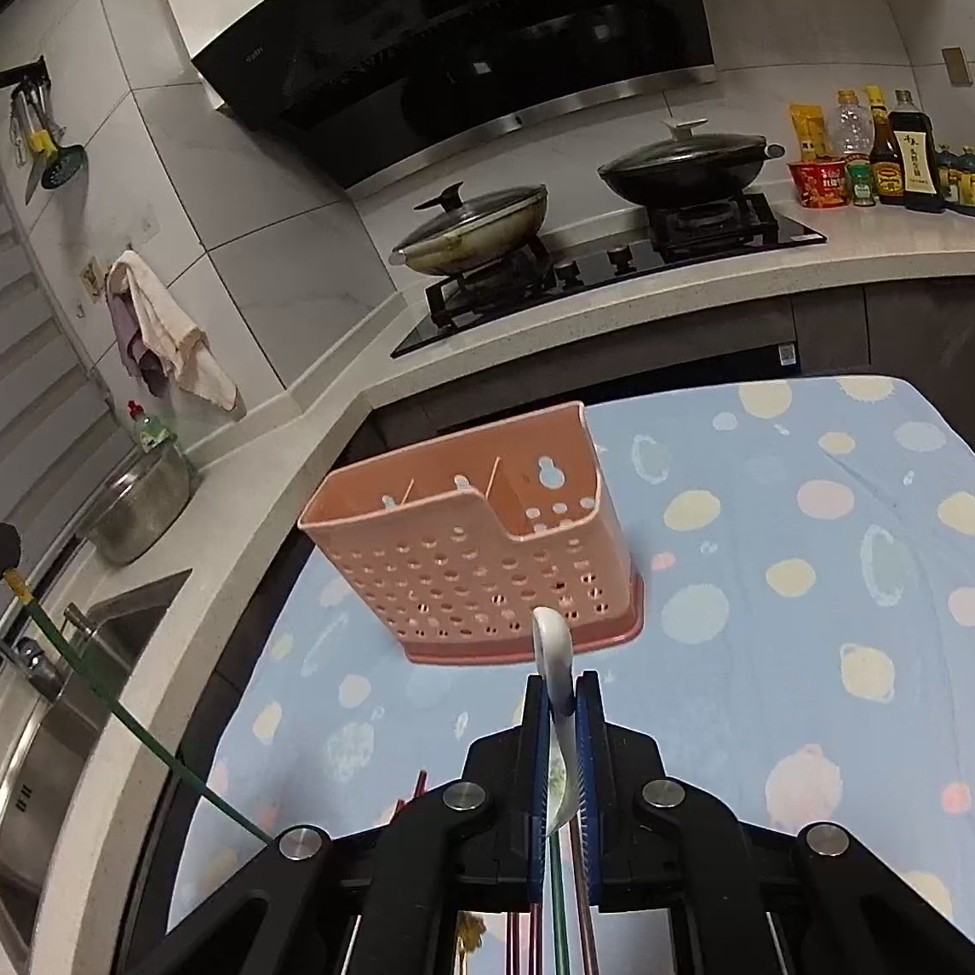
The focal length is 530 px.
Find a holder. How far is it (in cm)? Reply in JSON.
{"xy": [467, 543], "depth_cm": 28.6}
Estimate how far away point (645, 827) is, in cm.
7.0
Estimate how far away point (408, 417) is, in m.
0.816
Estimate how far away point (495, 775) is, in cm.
8.4
